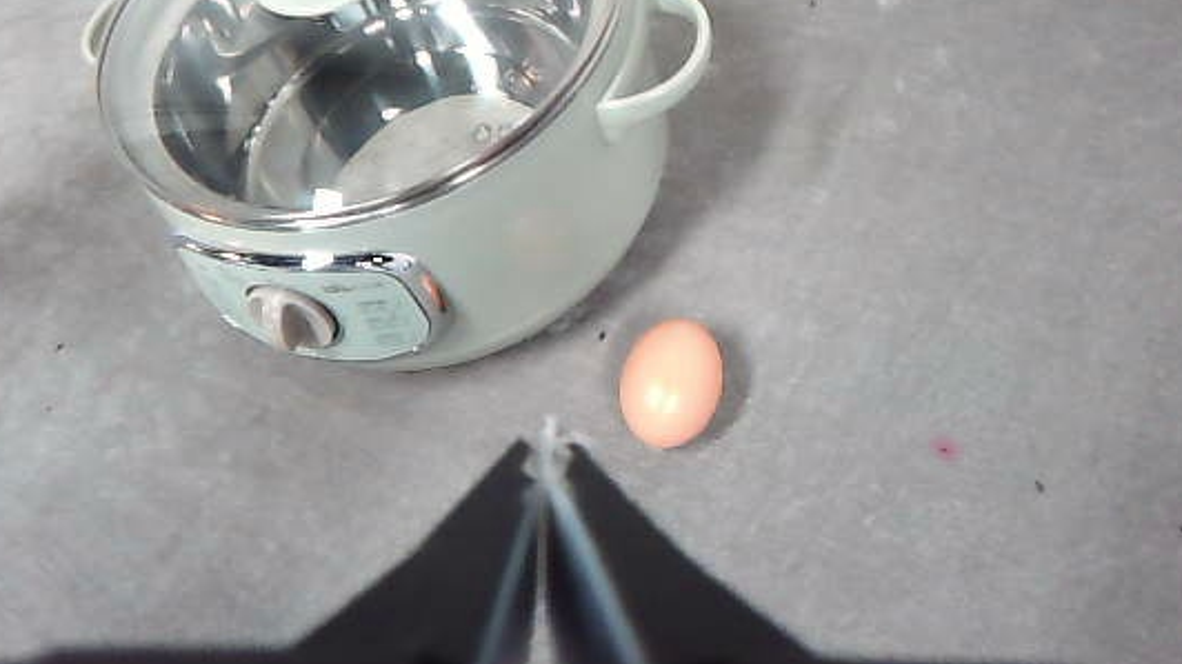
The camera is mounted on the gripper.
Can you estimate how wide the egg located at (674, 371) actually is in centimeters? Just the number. 4.3
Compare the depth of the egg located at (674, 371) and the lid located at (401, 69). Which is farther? lid
